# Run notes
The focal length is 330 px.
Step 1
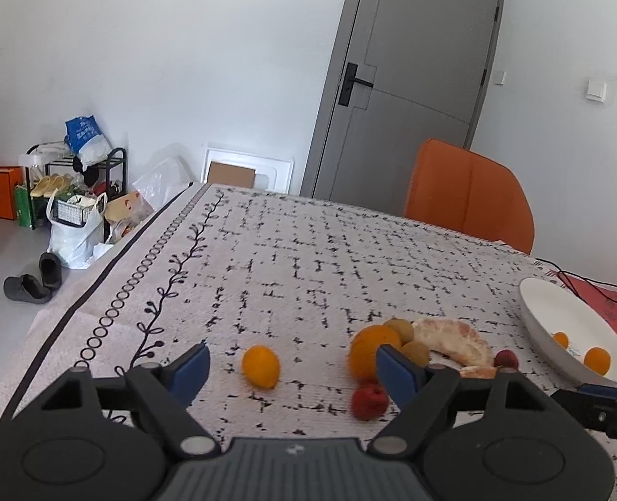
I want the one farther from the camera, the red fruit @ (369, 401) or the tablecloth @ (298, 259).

tablecloth

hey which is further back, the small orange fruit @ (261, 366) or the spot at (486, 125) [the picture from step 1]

spot at (486, 125)

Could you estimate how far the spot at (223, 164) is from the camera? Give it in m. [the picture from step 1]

1.564

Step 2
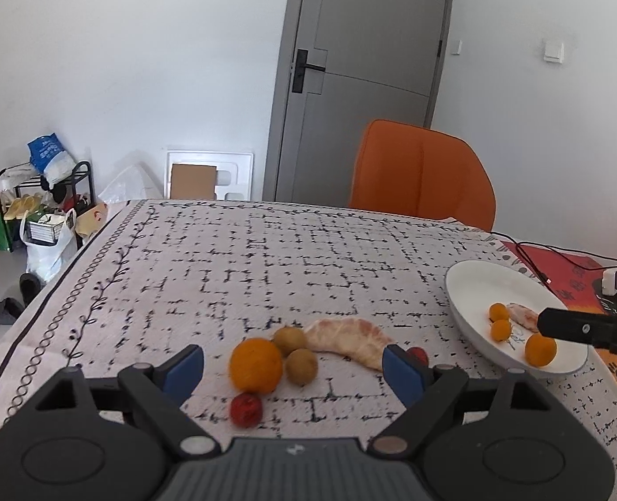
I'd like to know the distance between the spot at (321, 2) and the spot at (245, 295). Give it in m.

1.585

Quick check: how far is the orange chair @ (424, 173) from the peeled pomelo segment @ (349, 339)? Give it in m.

0.701

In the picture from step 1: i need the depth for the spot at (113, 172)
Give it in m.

1.500

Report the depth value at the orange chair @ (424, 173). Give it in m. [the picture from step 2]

0.842

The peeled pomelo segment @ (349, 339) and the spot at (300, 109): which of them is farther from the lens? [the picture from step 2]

spot at (300, 109)

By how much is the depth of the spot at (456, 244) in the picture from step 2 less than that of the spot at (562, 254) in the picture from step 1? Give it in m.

0.435

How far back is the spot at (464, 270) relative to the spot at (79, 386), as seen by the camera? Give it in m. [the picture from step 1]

0.340

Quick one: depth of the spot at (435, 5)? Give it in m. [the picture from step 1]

1.259

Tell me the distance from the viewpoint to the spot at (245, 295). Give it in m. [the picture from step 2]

0.308

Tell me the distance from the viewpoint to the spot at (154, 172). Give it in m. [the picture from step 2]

1.551

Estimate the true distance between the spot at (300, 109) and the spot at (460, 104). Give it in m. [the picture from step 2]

0.788

